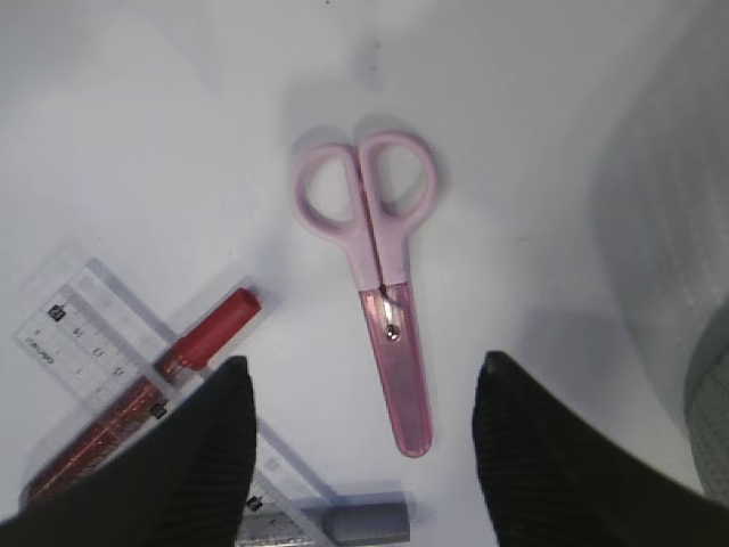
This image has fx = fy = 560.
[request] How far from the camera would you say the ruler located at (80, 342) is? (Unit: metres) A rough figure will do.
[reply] 0.20 metres
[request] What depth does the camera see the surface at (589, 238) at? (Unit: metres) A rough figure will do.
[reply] 0.20 metres
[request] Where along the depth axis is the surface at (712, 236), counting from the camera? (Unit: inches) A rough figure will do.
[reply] 8 inches
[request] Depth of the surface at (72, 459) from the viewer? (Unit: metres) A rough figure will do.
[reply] 0.21 metres
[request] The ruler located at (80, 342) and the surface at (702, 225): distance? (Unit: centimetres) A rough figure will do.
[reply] 22 centimetres
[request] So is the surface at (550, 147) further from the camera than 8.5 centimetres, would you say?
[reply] yes
